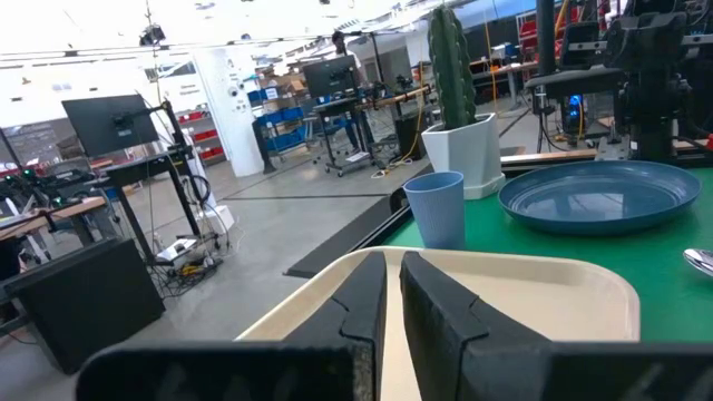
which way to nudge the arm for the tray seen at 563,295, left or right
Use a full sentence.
For alignment with the tray seen at 563,295, the direction of travel is right.

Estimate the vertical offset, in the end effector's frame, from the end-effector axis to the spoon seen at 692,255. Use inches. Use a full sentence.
In the end effector's frame, the vertical correction needed to align with the spoon seen at 692,255 is 4.4 in down.

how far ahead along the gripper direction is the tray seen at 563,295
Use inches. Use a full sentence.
Looking down the gripper's axis, the fingertips are behind the tray seen at 563,295 by 8.7 in.

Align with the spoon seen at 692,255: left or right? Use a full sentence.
Compared with the jaws, the spoon seen at 692,255 is off to the right.

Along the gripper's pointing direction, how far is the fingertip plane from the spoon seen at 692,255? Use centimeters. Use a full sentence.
The axial distance from the jaws to the spoon seen at 692,255 is 21.9 cm.

